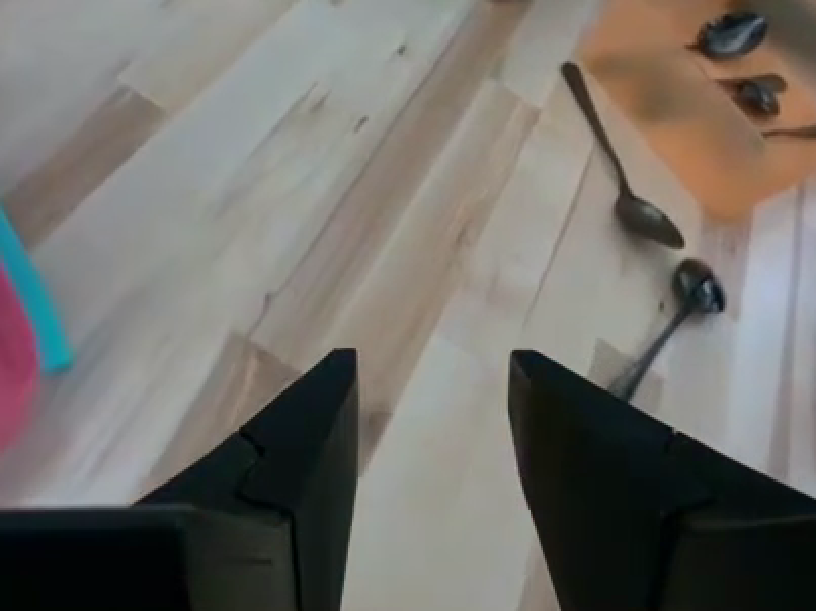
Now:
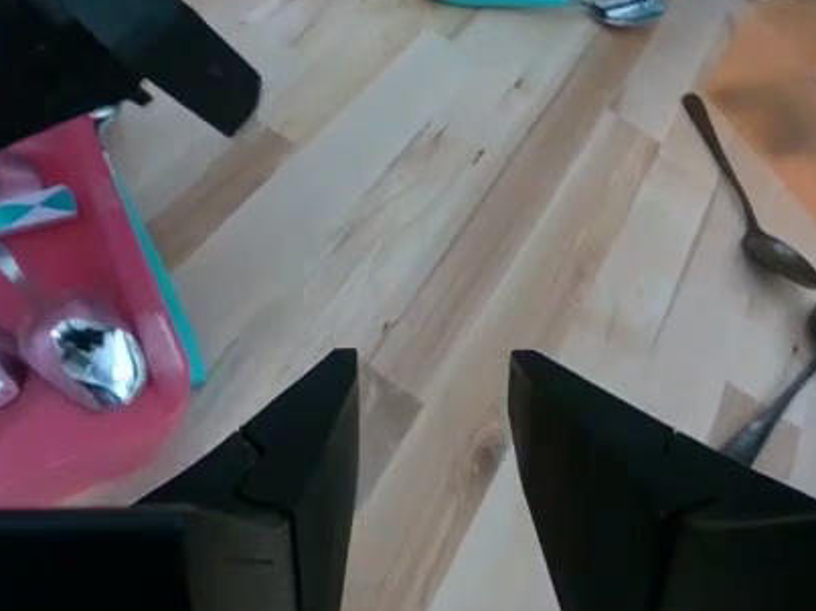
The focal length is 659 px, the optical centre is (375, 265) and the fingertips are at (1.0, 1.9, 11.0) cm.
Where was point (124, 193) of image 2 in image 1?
out of view
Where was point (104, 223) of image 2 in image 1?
out of view
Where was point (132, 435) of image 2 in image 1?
out of view
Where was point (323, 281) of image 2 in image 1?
[199, 254]
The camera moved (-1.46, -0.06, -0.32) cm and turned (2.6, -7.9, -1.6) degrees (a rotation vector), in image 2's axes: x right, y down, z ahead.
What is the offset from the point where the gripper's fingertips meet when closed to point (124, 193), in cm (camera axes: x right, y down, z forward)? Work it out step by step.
Same point in image 1: out of view, so can't triangulate
Depth by eye ~ 29.7 cm
Right of the camera = (x - centre x) * depth / focal length = (124 - 375) * 29.7 / 659 = -11.3 cm
Down from the camera = (y - centre y) * depth / focal length = (193 - 265) * 29.7 / 659 = -3.2 cm
Offset = (right, down, depth) - fingertips = (-11.3, -3.2, 29.7) - (1.0, 1.9, 11.0) = (-12.3, -5.1, 18.7) cm
Between the fingers? no
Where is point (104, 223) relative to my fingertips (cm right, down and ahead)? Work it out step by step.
Same point in image 1: out of view, so can't triangulate
Depth by eye ~ 29.6 cm
Right of the camera = (x - centre x) * depth / focal length = (104 - 375) * 29.6 / 659 = -12.2 cm
Down from the camera = (y - centre y) * depth / focal length = (223 - 265) * 29.6 / 659 = -1.9 cm
Offset = (right, down, depth) - fingertips = (-12.2, -1.9, 29.6) - (1.0, 1.9, 11.0) = (-13.2, -3.8, 18.6) cm
Between the fingers? no
